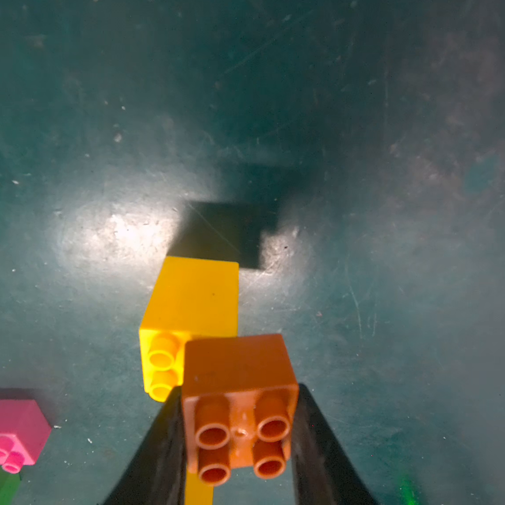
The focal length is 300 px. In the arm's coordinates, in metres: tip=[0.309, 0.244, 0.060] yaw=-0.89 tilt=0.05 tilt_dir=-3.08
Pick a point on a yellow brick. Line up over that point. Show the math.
Yellow brick: pixel (190, 310)
Spot straight below the gripper: (230, 405)
Error right in the image ≈ -0.014 m
Error up in the image ≈ 0.019 m
Image right, in the arm's axes = (cos(yaw), sin(yaw)) = (cos(-0.89), sin(-0.89)) = (0.629, -0.777)
Image up, in the arm's axes = (-sin(yaw), cos(yaw)) = (0.777, 0.629)
Move = error right × image right + error up × image up = -0.014 × (0.629, -0.777) + 0.019 × (0.777, 0.629) = (0.006, 0.023) m
Goal = tip + move = (0.309, 0.244) + (0.006, 0.023) = (0.315, 0.267) m
Distance to move = √(0.006² + 0.023²) = 0.024 m
Lined up before the move (within 0.02 m)? 0.024 ≥ 0.02, so no
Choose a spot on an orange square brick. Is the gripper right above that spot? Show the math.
Orange square brick: pixel (240, 386)
Spot straight below the gripper: (230, 405)
Error right in the image ≈ 0.003 m
Error up in the image ≈ 0.025 m
Image right, in the arm's axes = (cos(yaw), sin(yaw)) = (cos(-0.89), sin(-0.89)) = (0.629, -0.777)
Image up, in the arm's axes = (-sin(yaw), cos(yaw)) = (0.777, 0.629)
Move = error right × image right + error up × image up = 0.003 × (0.629, -0.777) + 0.025 × (0.777, 0.629) = (0.021, 0.013) m
Goal = tip + move = (0.309, 0.244) + (0.021, 0.013) = (0.330, 0.257) m
Distance to move = √(0.021² + 0.013²) = 0.025 m
Lined up (within 0.02 m)? 0.025 ≥ 0.02, so no
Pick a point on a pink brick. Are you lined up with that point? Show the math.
Pink brick: pixel (5, 434)
Spot straight below the gripper: (230, 405)
Error right in the image ≈ -0.126 m
Error up in the image ≈ -0.079 m
Image right, in the arm's axes = (cos(yaw), sin(yaw)) = (cos(-0.89), sin(-0.89)) = (0.629, -0.777)
Image up, in the arm's axes = (-sin(yaw), cos(yaw)) = (0.777, 0.629)
Move = error right × image right + error up × image up = -0.126 × (0.629, -0.777) + (-0.079) × (0.777, 0.629) = (-0.141, 0.048) m
Goal = tip + move = (0.309, 0.244) + (-0.141, 0.048) = (0.168, 0.292) m
Distance to move = √((-0.141)² + 0.048²) = 0.149 m
Lined up (within 0.02 m)? 0.149 ≥ 0.02, so no
